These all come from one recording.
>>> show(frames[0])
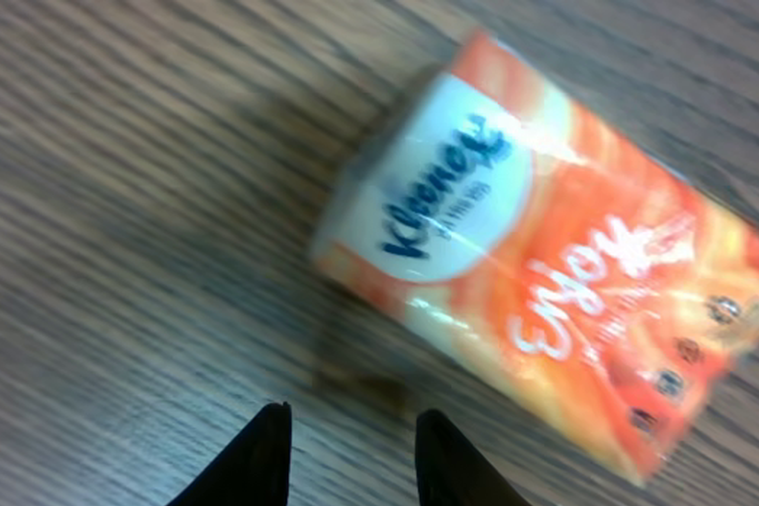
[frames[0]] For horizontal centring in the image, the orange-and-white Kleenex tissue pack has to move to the left.
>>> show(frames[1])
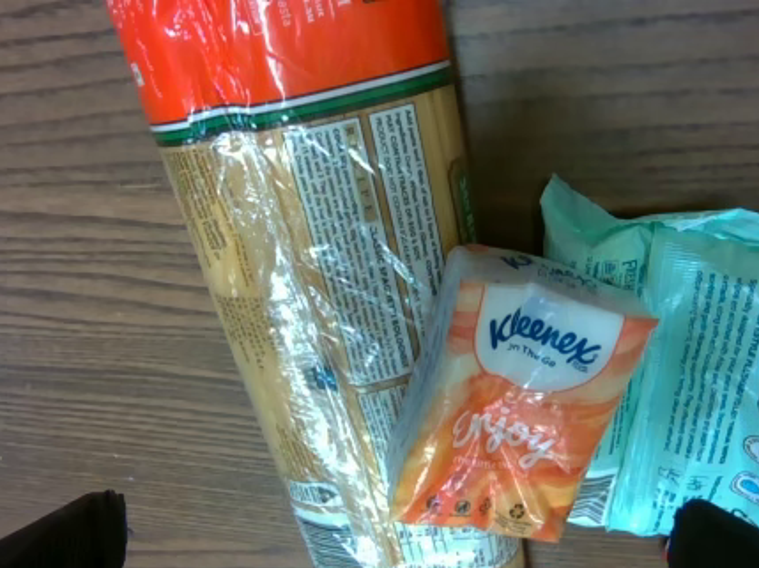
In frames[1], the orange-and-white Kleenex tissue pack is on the right.
